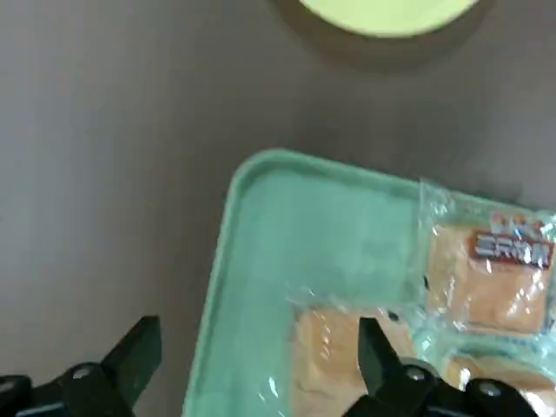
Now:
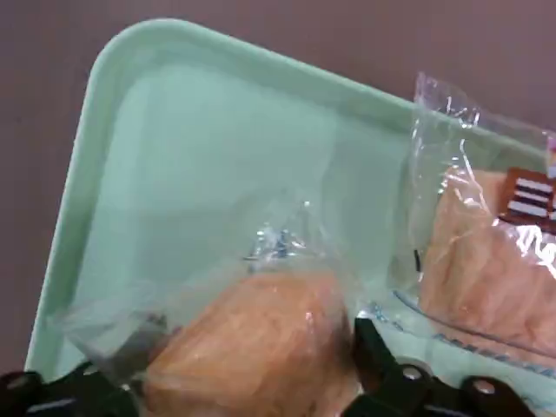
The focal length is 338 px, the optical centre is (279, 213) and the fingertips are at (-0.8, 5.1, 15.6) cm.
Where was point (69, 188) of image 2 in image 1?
[219, 263]
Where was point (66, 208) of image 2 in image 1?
[217, 274]
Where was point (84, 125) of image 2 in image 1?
[229, 222]
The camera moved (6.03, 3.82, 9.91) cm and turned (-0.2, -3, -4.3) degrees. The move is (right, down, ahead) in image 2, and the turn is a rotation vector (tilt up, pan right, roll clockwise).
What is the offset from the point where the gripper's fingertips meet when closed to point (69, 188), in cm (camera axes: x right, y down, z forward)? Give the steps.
Same point in image 1: (219, 263)
Lens distortion: small
Corrected for the turn = (219, 263) rotated by (0.2, 3, 4.3) degrees = (234, 257)
Shift in x = 234 - 69 = 165 px
Pixels from centre = 234 - 279 = -45 px
Depth = (focal length * move right - pixels from centre * move ahead) / shift = (338 * 6.03 - (-45) * 9.91) / 165 = (2038.14 - (-445.95)) / 165 = 2484.09 / 165 = 15.1 cm
Right of the camera = (x - centre x) * depth / focal length = (69 - 279) * 15.1 / 338 = -9.4 cm
Down from the camera = (y - centre y) * depth / focal length = (188 - 213) * 15.1 / 338 = -1.1 cm
Offset = (right, down, depth) - fingertips = (-9.4, -1.1, 15.1) - (-0.8, 5.1, 15.6) = (-8.6, -6.2, -0.5) cm
If I closed now, would that point be between the fingertips? no
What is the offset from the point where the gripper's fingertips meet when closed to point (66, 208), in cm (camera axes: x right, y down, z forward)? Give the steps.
Same point in image 1: (217, 274)
Lens distortion: small
Corrected for the turn = (217, 274) rotated by (0.2, 3, 4.3) degrees = (231, 268)
Shift in x = 231 - 66 = 165 px
Pixels from centre = 231 - 279 = -48 px
Depth = (focal length * move right - pixels from centre * move ahead) / shift = (338 * 6.03 - (-48) * 9.91) / 165 = (2038.14 - (-475.68)) / 165 = 2513.82 / 165 = 15.2 cm
Right of the camera = (x - centre x) * depth / focal length = (66 - 279) * 15.2 / 338 = -9.6 cm
Down from the camera = (y - centre y) * depth / focal length = (208 - 213) * 15.2 / 338 = -0.2 cm
Offset = (right, down, depth) - fingertips = (-9.6, -0.2, 15.2) - (-0.8, 5.1, 15.6) = (-8.8, -5.3, -0.4) cm
If I closed now, would that point be between the fingertips? no
